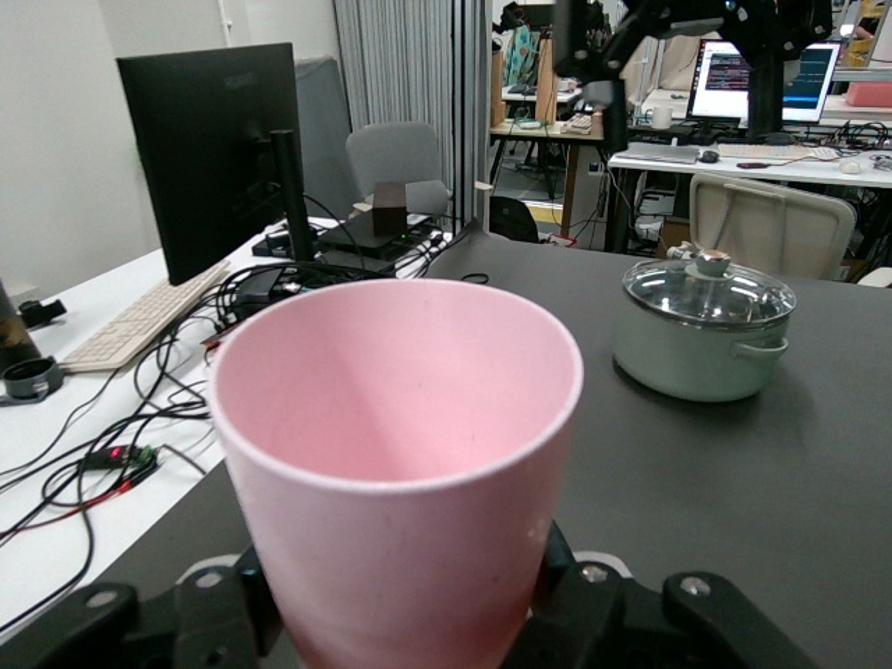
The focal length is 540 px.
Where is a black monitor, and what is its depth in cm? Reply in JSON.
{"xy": [209, 154], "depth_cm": 85.6}
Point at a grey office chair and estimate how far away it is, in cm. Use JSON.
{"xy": [397, 162], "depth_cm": 223.7}
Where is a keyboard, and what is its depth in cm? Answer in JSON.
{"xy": [133, 321], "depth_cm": 99.9}
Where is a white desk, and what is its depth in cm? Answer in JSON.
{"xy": [45, 569], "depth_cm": 57.2}
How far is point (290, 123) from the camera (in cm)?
109.4
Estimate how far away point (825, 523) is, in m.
0.602
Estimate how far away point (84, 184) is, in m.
2.198
